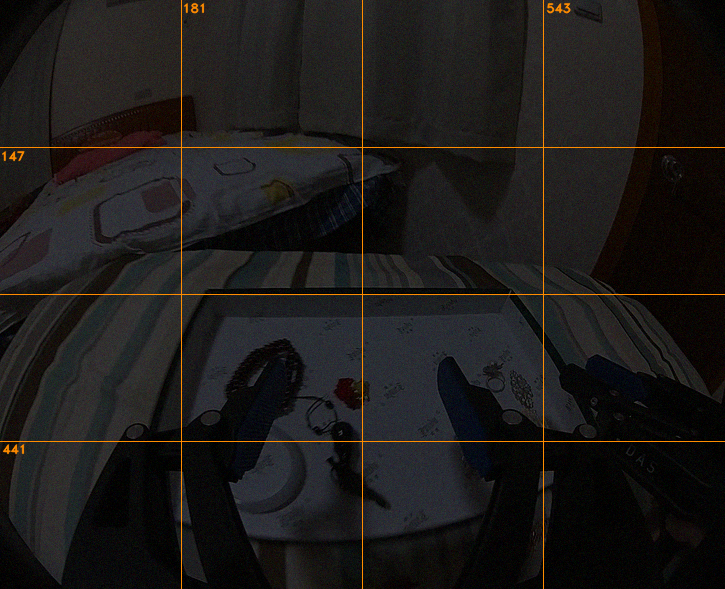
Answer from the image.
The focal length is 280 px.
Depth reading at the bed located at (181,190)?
20.8 inches

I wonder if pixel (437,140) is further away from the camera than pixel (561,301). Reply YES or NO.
YES

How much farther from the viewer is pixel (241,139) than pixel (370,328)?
29.5 inches

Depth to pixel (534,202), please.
26.4 inches

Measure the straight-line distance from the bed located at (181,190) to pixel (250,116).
33.3 inches

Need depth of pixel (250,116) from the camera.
42.9 inches

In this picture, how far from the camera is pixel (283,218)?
26.9 inches

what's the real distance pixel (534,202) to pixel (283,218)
27.6 inches

